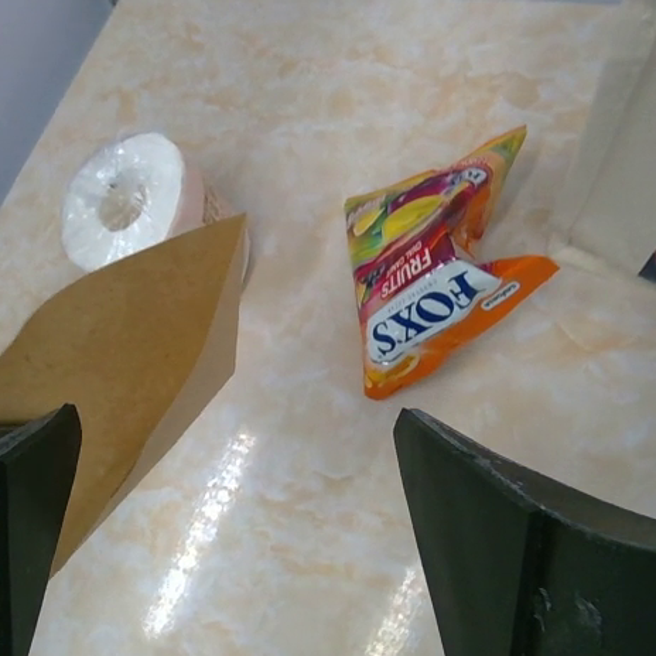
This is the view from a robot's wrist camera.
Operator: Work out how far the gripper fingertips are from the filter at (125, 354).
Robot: 1.4 in.
